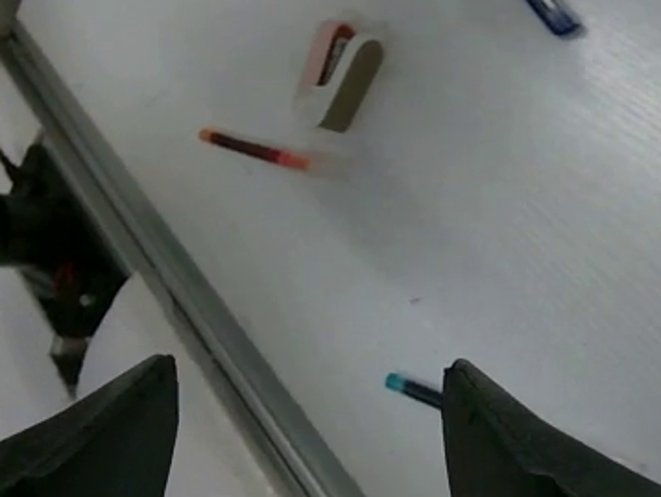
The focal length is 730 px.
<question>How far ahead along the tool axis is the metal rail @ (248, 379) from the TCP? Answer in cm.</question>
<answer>18.7 cm ahead.</answer>
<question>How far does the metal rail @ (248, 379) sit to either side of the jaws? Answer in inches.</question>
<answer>Should be 2.2 in left.</answer>
